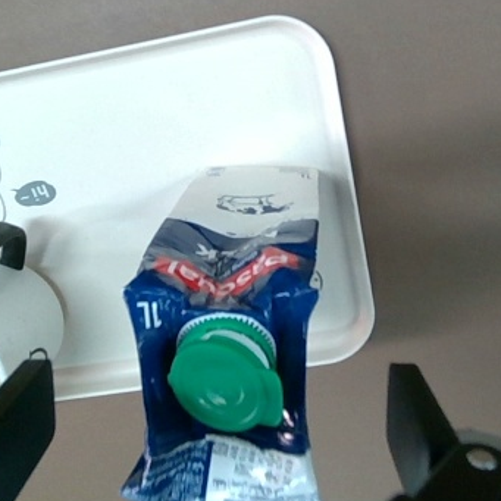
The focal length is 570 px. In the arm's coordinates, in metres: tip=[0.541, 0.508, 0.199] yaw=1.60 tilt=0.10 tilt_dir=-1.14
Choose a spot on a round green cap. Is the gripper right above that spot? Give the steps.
Round green cap: at (221, 390)
Spot straight below the gripper: (228, 369)
Gap right in the image ≈ -0.002 m
Gap up in the image ≈ -0.007 m
Image right, in the arm's axes = (cos(yaw), sin(yaw)) = (cos(1.60), sin(1.60)) = (-0.029, 1.000)
Image up, in the arm's axes = (-sin(yaw), cos(yaw)) = (-1.000, -0.029)
Move = gap right × image right + gap up × image up = -0.002 × (-0.029, 1.000) + (-0.007) × (-1.000, -0.029) = (0.007, -0.002) m
New position = tip + move = (0.541, 0.508) + (0.007, -0.002) = (0.548, 0.506) m
Length of the move = √(0.007² + (-0.002)²) = 0.007 m
Lined up (within 0.02 m)? 0.007 < 0.02, so yes
